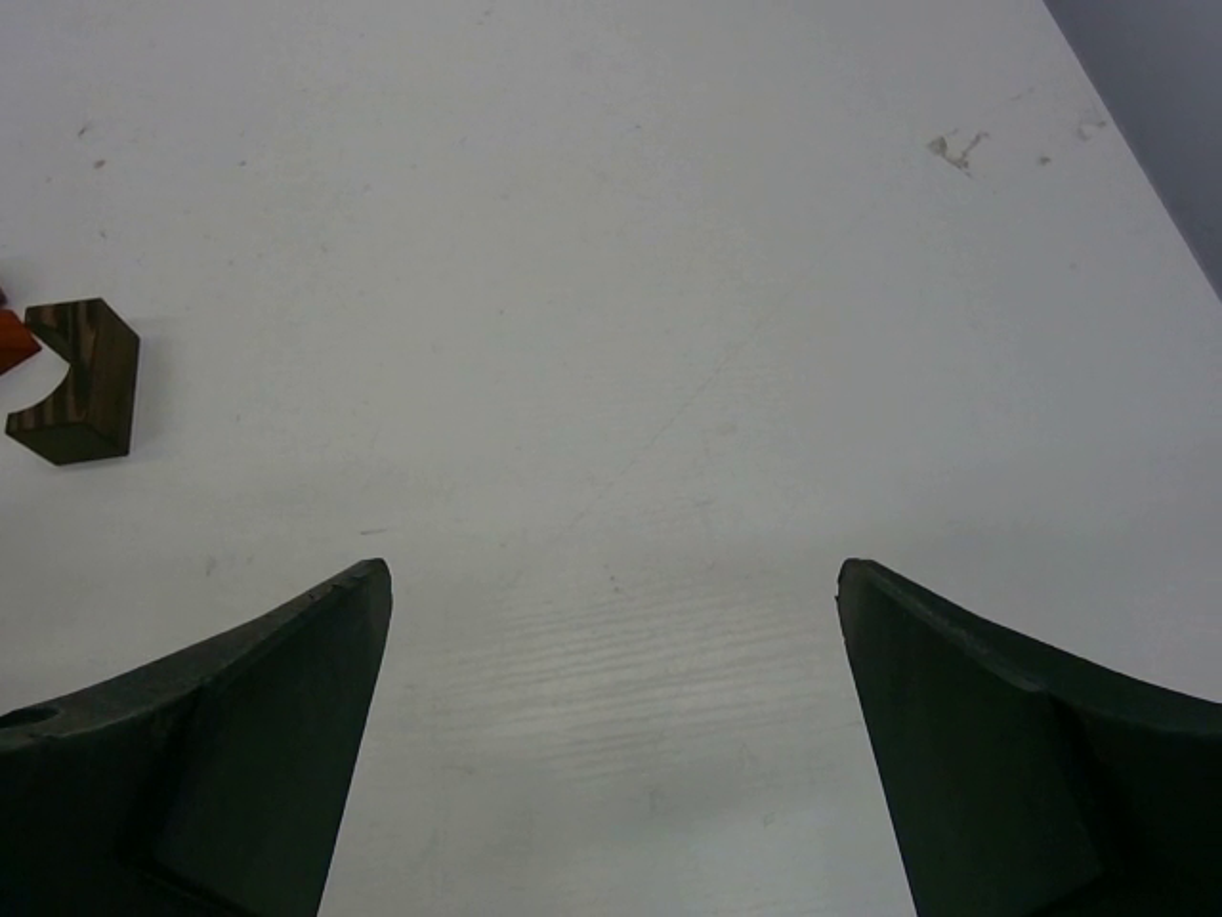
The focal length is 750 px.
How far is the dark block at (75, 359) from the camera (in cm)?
30.0
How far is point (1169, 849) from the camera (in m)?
0.061
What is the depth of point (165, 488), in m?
0.297
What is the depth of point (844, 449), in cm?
31.2
